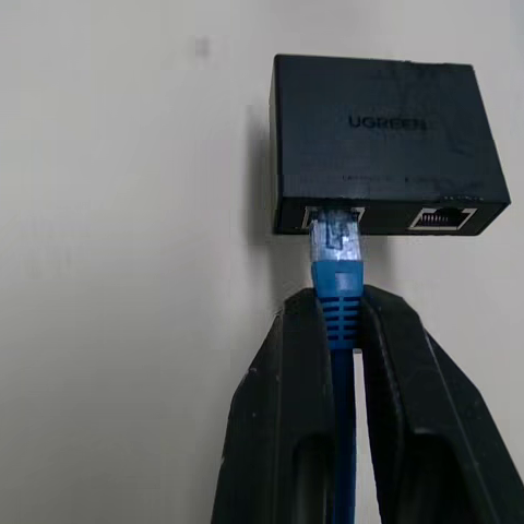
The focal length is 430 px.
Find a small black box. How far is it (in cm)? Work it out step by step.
Pixel: (385, 139)
Edges: (271, 144), (494, 146)
Apparent size = sqrt((494 - 271)^2 + (146 - 144)^2) = 223 px
Real size ≈ 5.5 cm
Depth = focal length * real size / apparent size = 430 * 5.5 / 223 = 10.6 cm
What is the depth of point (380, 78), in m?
0.109
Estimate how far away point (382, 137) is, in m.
0.103
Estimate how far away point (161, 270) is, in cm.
12.4
